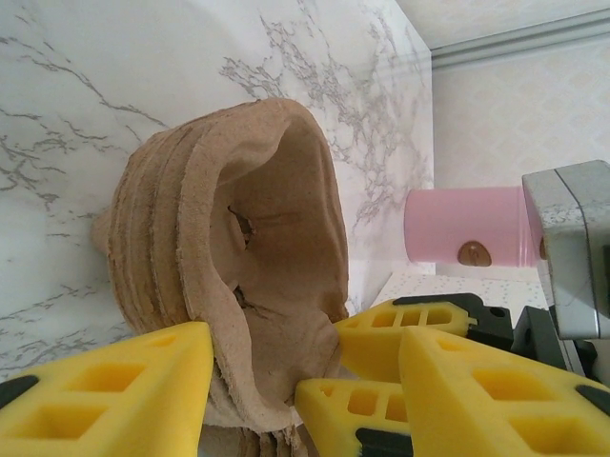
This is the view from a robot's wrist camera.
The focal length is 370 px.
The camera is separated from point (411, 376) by 3.4 in.
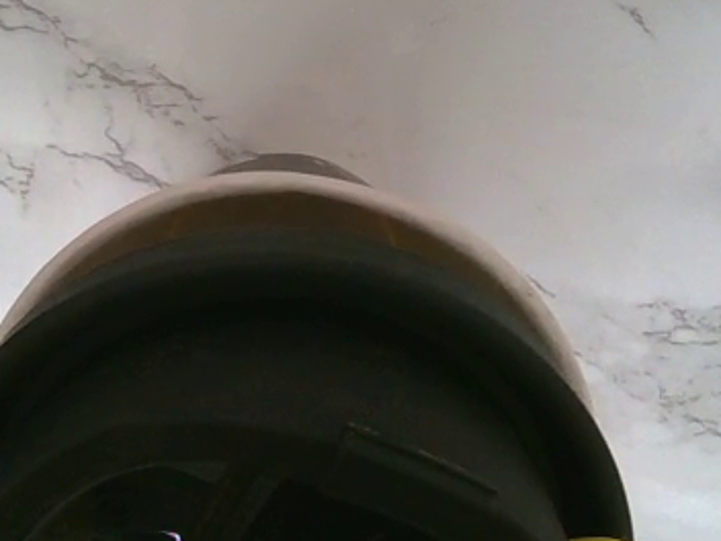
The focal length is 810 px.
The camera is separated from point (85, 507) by 3.1 in.
